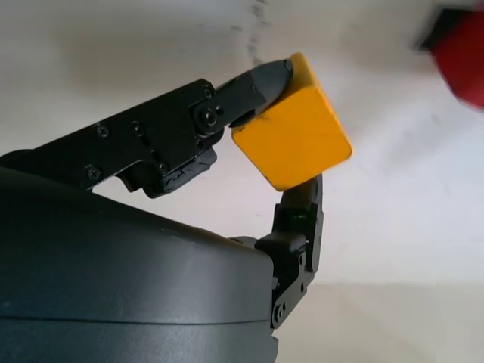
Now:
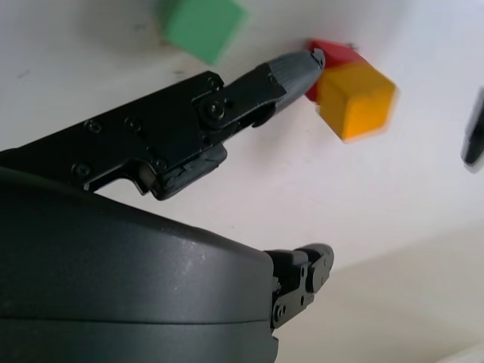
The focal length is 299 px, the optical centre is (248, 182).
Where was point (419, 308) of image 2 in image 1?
[425, 353]
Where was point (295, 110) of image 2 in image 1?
[403, 99]
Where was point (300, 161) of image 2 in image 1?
[373, 166]
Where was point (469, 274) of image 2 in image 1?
out of view
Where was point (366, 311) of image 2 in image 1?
[366, 337]
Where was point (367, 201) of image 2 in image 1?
[426, 233]
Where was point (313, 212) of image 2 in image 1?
[357, 226]
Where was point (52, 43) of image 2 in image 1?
out of view
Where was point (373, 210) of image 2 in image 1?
[426, 243]
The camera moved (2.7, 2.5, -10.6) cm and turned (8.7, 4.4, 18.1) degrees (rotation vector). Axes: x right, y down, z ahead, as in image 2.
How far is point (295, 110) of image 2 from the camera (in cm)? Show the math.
In image 1: (403, 99)
Lens distortion: small
Corrected for the turn = (403, 99) rotated by (-8.7, -4.4, -18.1) degrees = (346, 110)
Parallax in x = 346 - 295 = 51 px
Pixels from centre = 346 - 248 = 98 px
Depth = (focal length * move right - pixels from centre * move ahead) / parallax = (299 * 2.7 - 98 * (-10.6)) / 51 = (807.3 - (-1038.8)) / 51 = 1846.1 / 51 = 36.2 cm
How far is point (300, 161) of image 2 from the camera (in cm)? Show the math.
In image 1: (373, 166)
Lens distortion: small
Corrected for the turn = (373, 166) rotated by (-8.7, -4.4, -18.1) degrees = (343, 177)
Parallax in x = 343 - 300 = 43 px
Pixels from centre = 343 - 248 = 95 px
Depth = (focal length * move right - pixels from centre * move ahead) / parallax = (299 * 2.7 - 95 * (-10.6)) / 43 = (807.3 - (-1007)) / 43 = 1814.3 / 43 = 42.2 cm
